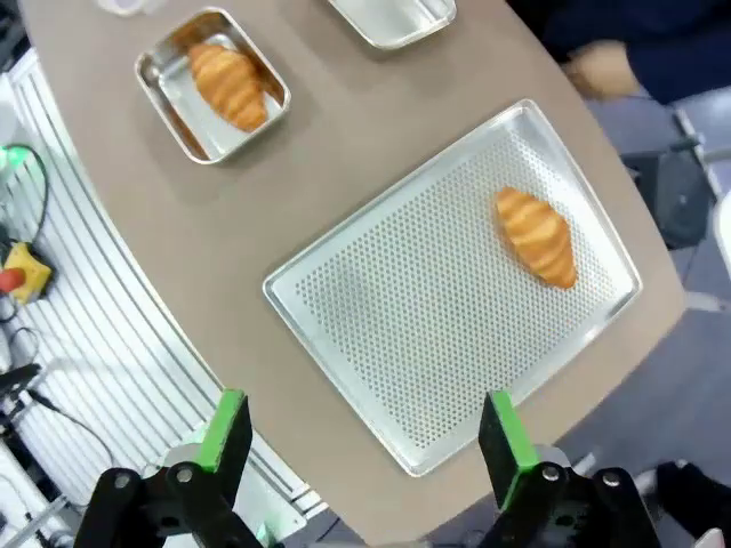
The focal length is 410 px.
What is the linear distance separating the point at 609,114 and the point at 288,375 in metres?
1.638

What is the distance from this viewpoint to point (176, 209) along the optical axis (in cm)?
45.3

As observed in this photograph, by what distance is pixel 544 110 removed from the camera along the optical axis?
47.5 cm

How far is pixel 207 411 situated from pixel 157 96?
1.525ft

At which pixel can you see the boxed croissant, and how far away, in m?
[226,83], 0.406 m

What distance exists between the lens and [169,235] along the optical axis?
0.454 meters

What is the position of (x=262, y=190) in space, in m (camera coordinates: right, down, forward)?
(-0.120, -0.106, 0.459)

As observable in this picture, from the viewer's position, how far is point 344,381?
1.555 ft

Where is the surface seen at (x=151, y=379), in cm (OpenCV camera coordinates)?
(-34.6, 15.8, 59.3)

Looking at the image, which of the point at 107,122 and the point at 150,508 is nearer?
the point at 150,508

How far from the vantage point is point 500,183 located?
18.65 inches

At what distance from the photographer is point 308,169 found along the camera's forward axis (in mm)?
461

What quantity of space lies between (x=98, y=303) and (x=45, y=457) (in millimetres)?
369

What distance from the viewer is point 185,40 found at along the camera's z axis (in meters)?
0.411

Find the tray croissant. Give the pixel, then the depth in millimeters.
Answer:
(537, 236), 434 millimeters

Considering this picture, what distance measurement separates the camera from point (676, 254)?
4.673ft

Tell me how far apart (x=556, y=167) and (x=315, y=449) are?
1.530ft

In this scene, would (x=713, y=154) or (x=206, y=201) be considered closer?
(x=206, y=201)

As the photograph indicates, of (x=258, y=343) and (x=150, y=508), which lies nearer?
(x=150, y=508)
